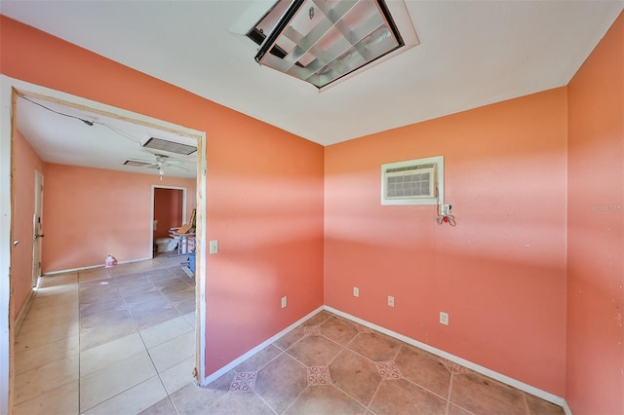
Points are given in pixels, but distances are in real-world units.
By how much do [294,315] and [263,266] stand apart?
82 cm

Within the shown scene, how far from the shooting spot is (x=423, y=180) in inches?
77.9

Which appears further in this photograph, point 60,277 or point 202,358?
point 60,277

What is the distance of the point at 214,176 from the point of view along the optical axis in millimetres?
1691

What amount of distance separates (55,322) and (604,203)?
497 centimetres

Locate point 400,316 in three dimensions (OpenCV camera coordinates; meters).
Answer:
(0.95, 1.17, 2.18)

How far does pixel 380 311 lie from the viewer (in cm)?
232

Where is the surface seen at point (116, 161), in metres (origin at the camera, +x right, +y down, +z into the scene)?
(-3.69, -0.87, 3.83)

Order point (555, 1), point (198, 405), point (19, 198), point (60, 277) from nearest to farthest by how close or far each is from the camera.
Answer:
point (555, 1), point (198, 405), point (19, 198), point (60, 277)

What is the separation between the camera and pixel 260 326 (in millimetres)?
2064

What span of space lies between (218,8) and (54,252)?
19.5 feet

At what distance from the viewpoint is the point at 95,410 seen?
141cm

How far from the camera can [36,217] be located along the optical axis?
3410 mm

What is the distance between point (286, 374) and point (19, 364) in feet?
7.70

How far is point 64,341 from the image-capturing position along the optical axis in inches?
82.8

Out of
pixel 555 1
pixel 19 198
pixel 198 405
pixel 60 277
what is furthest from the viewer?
pixel 60 277

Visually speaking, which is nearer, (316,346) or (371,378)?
(371,378)

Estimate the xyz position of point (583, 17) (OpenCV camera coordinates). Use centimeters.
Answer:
(125, -88, 94)

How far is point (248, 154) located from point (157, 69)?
83 cm

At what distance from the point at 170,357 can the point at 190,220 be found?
429cm

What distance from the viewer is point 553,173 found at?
1.48m

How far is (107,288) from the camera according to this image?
341 cm
